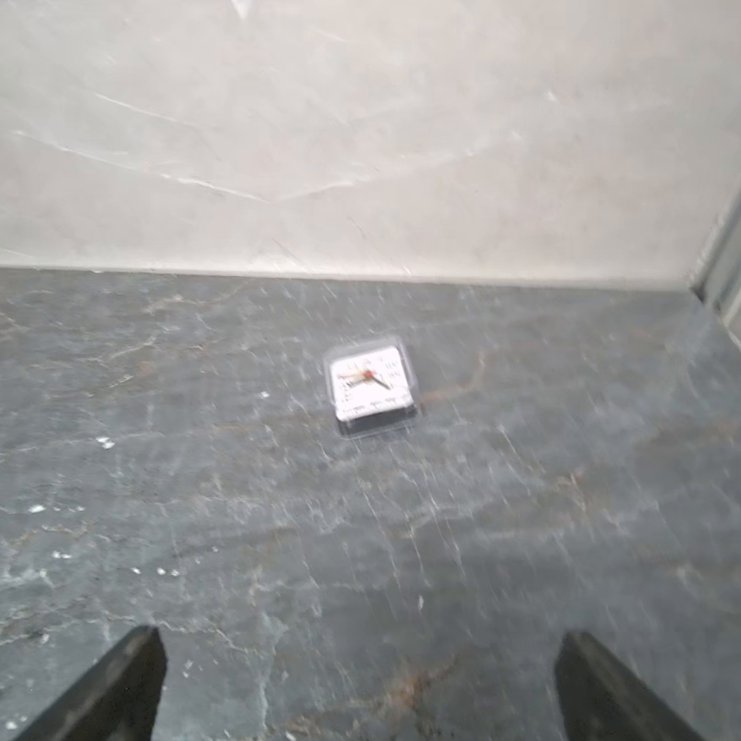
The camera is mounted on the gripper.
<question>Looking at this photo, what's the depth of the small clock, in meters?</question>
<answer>0.325 metres</answer>
